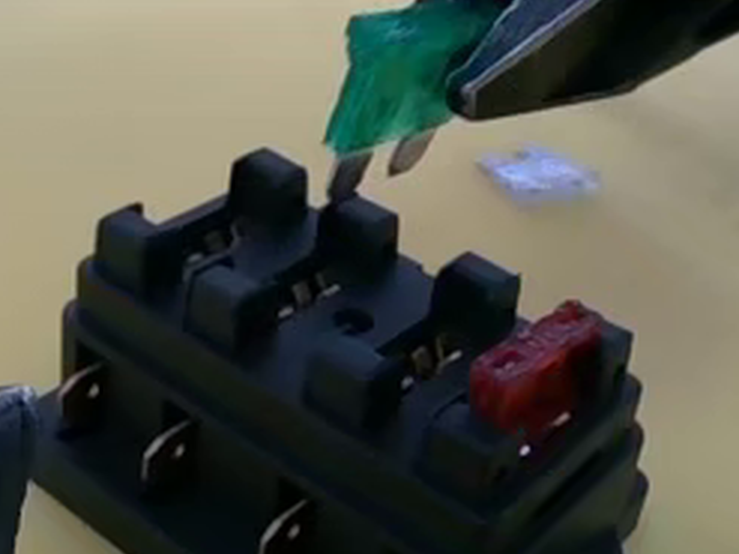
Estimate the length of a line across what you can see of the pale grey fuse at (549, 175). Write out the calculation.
Actual size ≈ 2.3 cm
Endpoints: (486, 175), (593, 175)
Size in pixels = 593 - 486 = 107 px
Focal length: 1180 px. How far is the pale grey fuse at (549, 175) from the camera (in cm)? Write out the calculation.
Distance from the camera = focal length × actual size / size in pixels = 1180 × 2.3 / 107 = 25.4 cm
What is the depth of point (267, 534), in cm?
13.2
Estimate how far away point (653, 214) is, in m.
0.231
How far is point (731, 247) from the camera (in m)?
0.223
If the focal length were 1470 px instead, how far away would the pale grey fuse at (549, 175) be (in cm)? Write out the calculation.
Distance from the camera = focal length × actual size / size in pixels = 1470 × 2.3 / 107 = 31.6 cm
